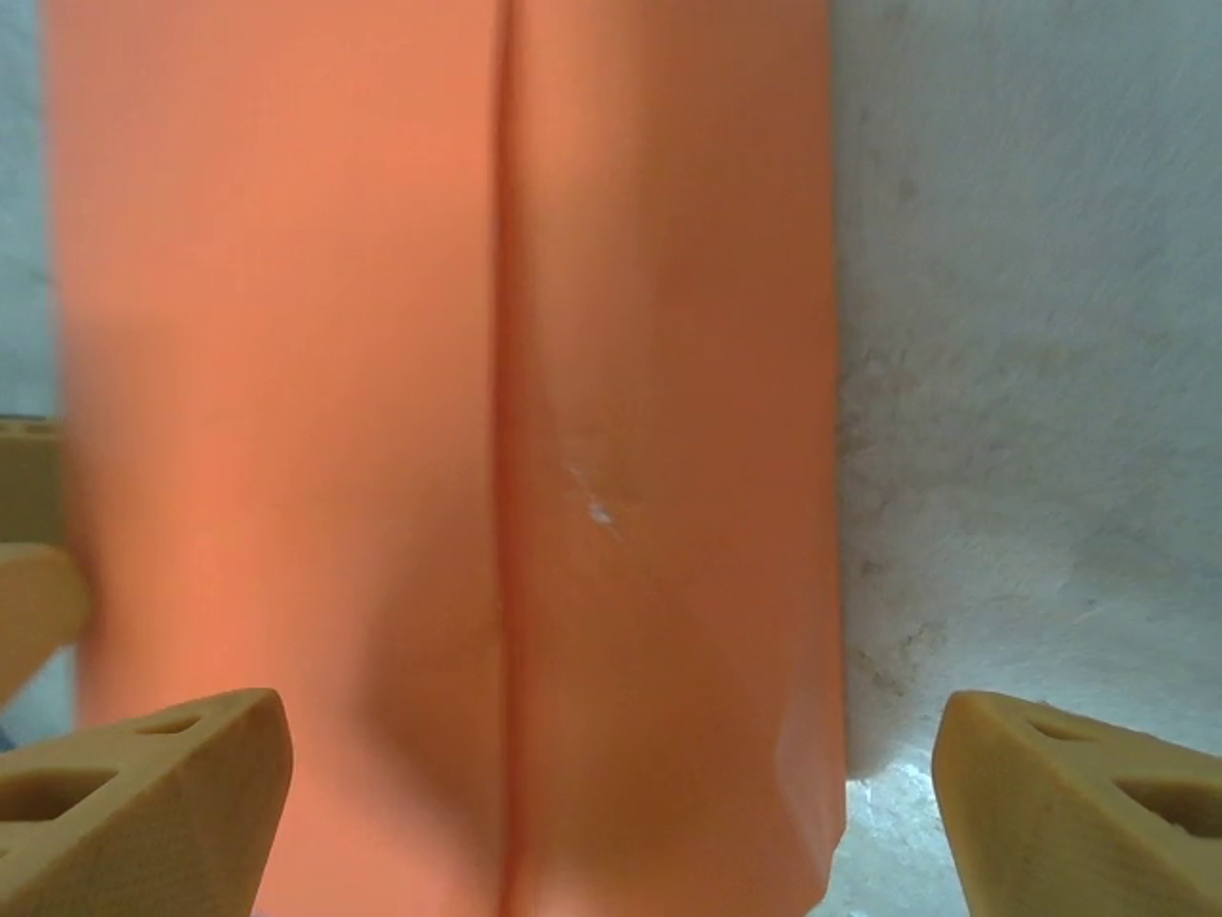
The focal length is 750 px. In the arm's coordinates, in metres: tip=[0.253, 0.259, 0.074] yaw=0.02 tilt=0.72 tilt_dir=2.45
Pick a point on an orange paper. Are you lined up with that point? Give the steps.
Orange paper: pixel (447, 291)
Where the gripper would land if it went straight down: (622, 719)
Offset right in the image ≈ -0.022 m
Offset up in the image ≈ 0.054 m
Image right, in the arm's axes = (cos(yaw), sin(yaw)) = (cos(0.02), sin(0.02)) = (1.000, 0.020)
Image up, in the arm's axes = (-sin(yaw), cos(yaw)) = (-0.020, 1.000)
Move = offset right · image right + offset up · image up = -0.022 · (1.000, 0.020) + 0.054 · (-0.020, 1.000) = (-0.023, 0.054) m
Goal = tip + move = (0.253, 0.259) + (-0.023, 0.054) = (0.230, 0.313) m
Distance to move = √((-0.023)² + 0.054²) = 0.059 m
Lined up (within 0.02 m)? 0.059 ≥ 0.02, so no
